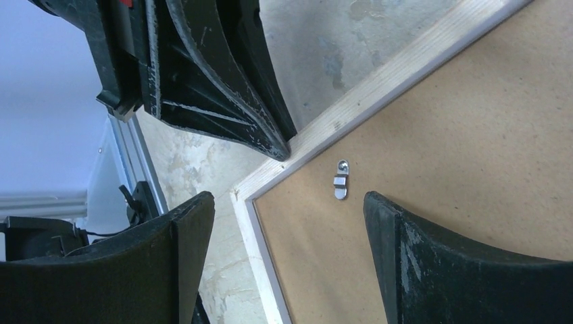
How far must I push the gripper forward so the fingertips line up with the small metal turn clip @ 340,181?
Around 1.7 cm forward.

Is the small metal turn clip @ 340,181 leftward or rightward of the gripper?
The small metal turn clip @ 340,181? right.

